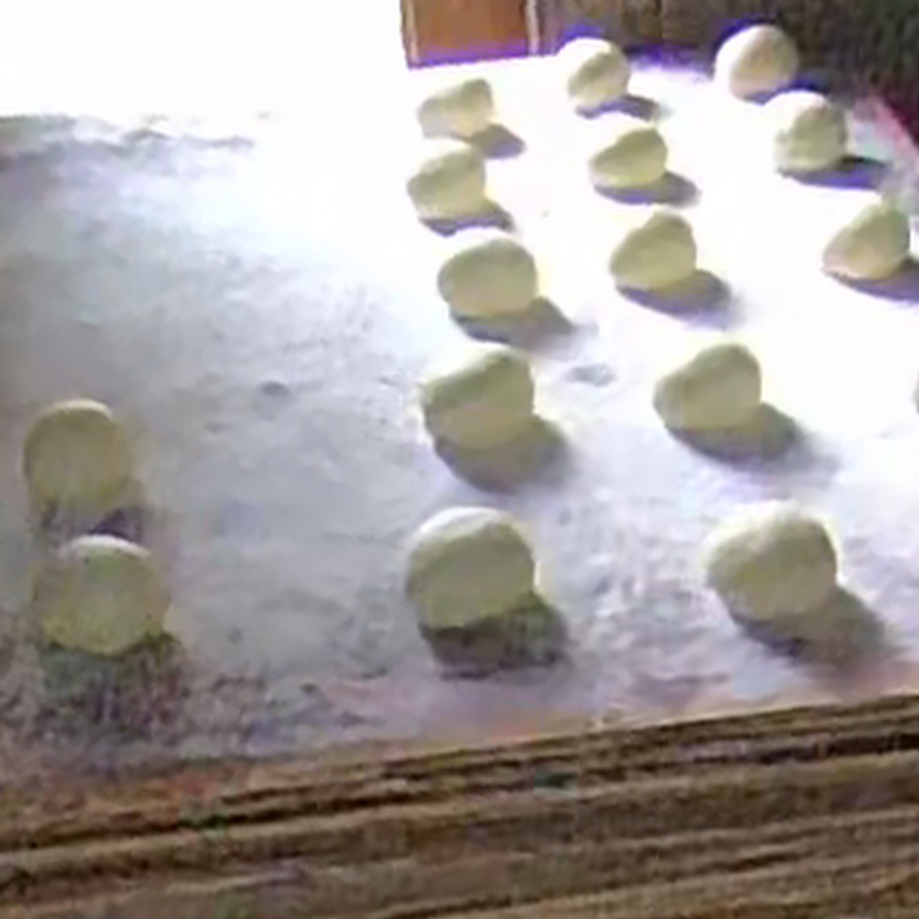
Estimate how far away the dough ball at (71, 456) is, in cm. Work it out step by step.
Edges: (81, 398), (81, 512)
Actual span ≈ 3.4 cm
Apparent span = 512 - 398 = 114 px
Focal length ≈ 1760 px
Depth = focal length * actual span / apparent span = 1760 * 3.4 / 114 = 52.5 cm
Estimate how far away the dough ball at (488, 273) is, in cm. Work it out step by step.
Edges: (436, 279), (539, 280)
Actual span ≈ 3.4 cm
Apparent span = sqrt((539 - 436)^2 + (280 - 279)^2) = 103 px
Depth = focal length * actual span / apparent span = 1760 * 3.4 / 103 = 58.1 cm
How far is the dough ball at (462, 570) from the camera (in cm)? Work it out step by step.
Edges: (403, 571), (537, 571)
Actual span ≈ 3.5 cm
Apparent span = 537 - 403 = 134 px
Depth = focal length * actual span / apparent span = 1760 * 3.5 / 134 = 46.0 cm
